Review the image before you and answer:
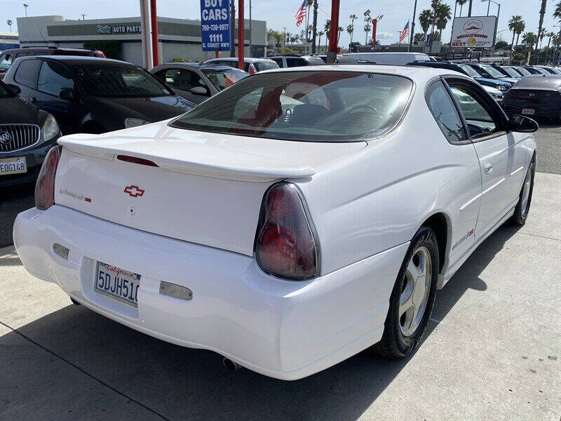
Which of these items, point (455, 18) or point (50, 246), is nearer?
point (50, 246)

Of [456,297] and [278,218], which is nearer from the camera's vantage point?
[278,218]

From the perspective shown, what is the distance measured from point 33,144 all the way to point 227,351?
453cm

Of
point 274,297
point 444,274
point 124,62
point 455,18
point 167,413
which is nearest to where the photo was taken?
point 274,297

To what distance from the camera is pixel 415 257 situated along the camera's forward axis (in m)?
2.77

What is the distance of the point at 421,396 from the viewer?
99.5 inches

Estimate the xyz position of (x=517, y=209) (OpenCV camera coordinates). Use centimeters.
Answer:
(234, -1, 506)

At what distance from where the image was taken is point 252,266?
2031mm

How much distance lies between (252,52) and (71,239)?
199 ft

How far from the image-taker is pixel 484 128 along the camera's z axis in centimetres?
402

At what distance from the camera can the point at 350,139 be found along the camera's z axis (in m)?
2.58

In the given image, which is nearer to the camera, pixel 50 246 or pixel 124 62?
pixel 50 246

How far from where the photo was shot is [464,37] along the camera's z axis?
4659 cm

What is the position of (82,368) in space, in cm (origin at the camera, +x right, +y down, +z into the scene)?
(-104, 83, 269)

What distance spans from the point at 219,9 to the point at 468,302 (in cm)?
1494

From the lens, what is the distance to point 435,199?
2723 millimetres

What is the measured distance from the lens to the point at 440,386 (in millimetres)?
2613

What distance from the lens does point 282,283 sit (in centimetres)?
198

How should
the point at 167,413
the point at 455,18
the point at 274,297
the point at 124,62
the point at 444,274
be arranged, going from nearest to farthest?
the point at 274,297 → the point at 167,413 → the point at 444,274 → the point at 124,62 → the point at 455,18

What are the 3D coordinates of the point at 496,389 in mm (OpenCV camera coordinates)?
(1096, 907, 2604)

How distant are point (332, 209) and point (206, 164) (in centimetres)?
55

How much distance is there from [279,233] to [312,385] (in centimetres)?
102

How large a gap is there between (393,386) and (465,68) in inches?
696
